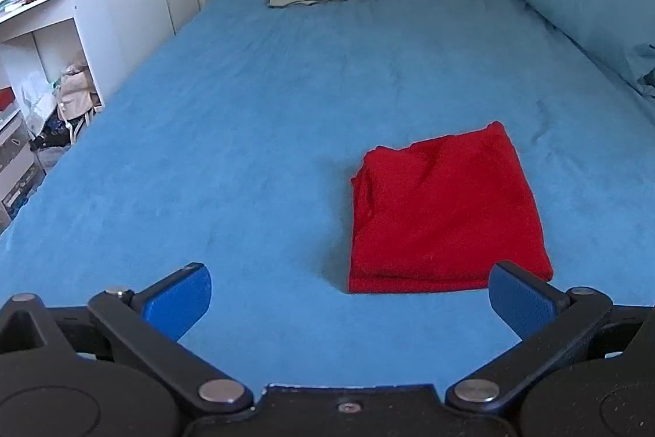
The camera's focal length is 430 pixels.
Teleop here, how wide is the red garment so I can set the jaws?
My estimate is 228 mm.
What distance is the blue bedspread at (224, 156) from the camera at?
Maybe 690 mm.
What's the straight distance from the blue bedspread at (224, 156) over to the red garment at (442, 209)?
Estimated: 369 mm.
